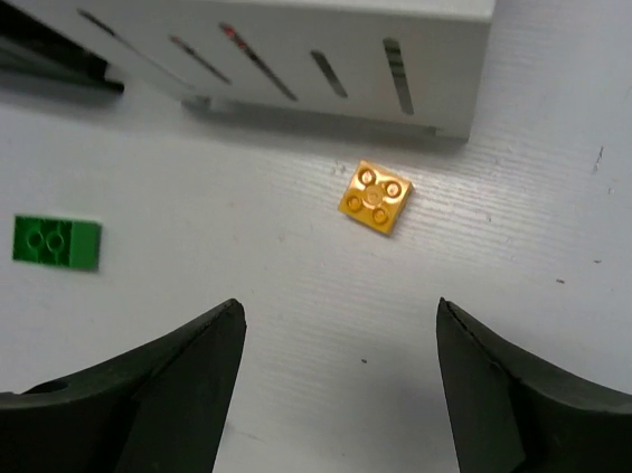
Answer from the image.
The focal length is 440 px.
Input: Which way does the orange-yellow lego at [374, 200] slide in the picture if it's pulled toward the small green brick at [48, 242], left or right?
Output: left
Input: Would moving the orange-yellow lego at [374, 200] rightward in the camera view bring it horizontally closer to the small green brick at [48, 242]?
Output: no
